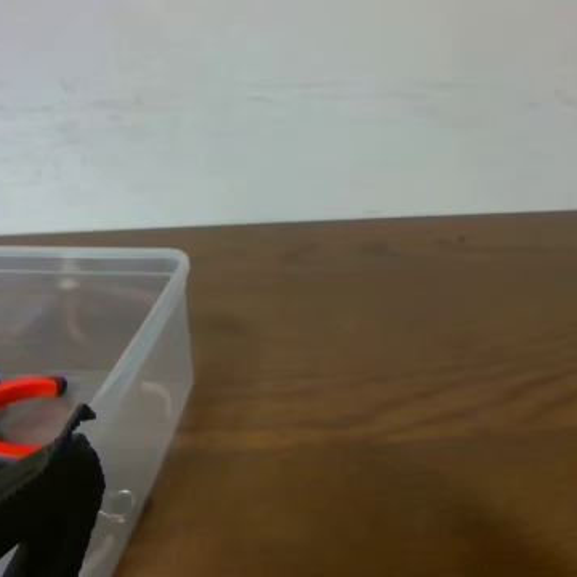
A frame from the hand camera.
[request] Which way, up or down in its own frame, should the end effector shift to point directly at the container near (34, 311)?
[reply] In gripper coordinates, the vertical direction toward the container near (34, 311) is down.
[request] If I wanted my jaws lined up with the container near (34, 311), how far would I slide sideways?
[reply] Seen from the wrist camera, the container is offset from the fingertips by 23 cm to the left.
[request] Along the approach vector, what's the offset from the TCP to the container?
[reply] In the gripper's forward direction, the gap from the tips to the container measures 26 cm.
